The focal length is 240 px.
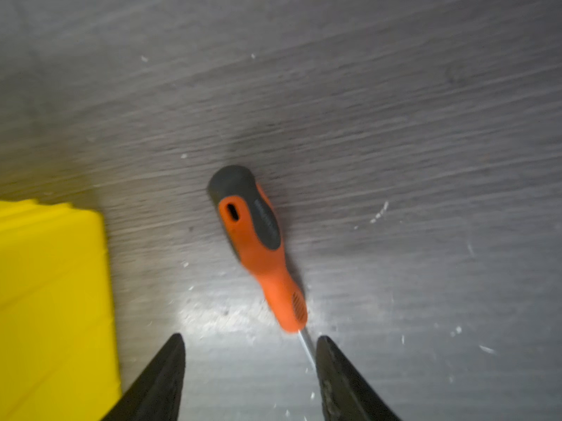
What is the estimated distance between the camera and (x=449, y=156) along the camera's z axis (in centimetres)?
11.1

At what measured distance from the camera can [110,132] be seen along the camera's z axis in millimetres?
113

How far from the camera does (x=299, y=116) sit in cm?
10.9

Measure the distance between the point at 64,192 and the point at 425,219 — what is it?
0.190 meters

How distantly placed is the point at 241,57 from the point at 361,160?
0.227 ft

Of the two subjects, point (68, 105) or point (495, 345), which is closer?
point (68, 105)

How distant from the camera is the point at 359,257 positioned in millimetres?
123

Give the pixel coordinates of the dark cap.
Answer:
(233, 182)

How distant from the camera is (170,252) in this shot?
0.127m

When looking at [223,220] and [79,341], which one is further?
[79,341]

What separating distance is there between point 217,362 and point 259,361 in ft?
0.086

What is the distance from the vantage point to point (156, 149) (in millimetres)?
114

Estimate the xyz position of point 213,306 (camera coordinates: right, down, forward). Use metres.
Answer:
(-0.040, 0.053, 0.134)

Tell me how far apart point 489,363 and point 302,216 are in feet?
0.390

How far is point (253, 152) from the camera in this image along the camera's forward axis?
4.45 inches

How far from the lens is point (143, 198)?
0.121m

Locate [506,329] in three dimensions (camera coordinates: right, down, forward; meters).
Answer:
(0.108, 0.054, 0.129)
